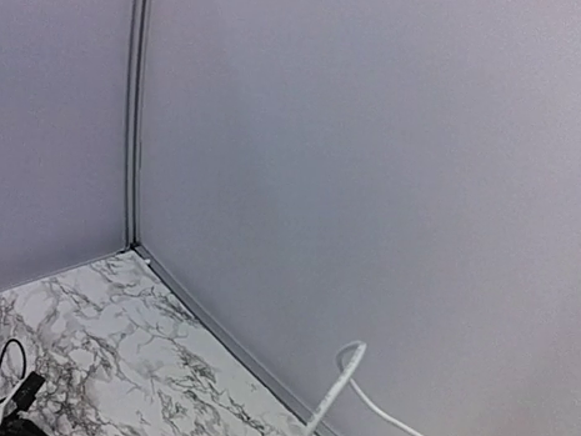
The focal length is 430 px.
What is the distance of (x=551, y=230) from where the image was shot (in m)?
0.362

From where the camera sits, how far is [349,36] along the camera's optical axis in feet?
1.587

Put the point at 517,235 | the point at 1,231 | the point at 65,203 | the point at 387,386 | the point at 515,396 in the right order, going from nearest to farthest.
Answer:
the point at 517,235 < the point at 515,396 < the point at 387,386 < the point at 1,231 < the point at 65,203

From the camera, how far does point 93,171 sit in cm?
91.2

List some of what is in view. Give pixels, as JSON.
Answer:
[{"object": "thin white wire", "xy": [325, 406]}]

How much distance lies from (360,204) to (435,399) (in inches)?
10.53

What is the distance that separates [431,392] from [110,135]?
2.694 feet

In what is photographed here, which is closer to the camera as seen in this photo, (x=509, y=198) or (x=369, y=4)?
(x=509, y=198)

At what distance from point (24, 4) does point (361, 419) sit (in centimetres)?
93.2

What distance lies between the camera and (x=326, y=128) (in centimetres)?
54.0

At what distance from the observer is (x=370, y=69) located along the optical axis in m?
0.474

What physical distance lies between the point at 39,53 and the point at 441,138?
741mm

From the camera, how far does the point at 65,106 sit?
796mm

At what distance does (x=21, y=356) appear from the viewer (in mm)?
645

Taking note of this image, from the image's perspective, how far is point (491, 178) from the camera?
1.309ft

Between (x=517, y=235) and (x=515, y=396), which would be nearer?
(x=517, y=235)

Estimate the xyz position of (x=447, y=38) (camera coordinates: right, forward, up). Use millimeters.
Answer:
(160, 397, 186)

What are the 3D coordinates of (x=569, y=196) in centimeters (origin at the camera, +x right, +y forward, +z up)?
(25.8, 34.4, 2.3)
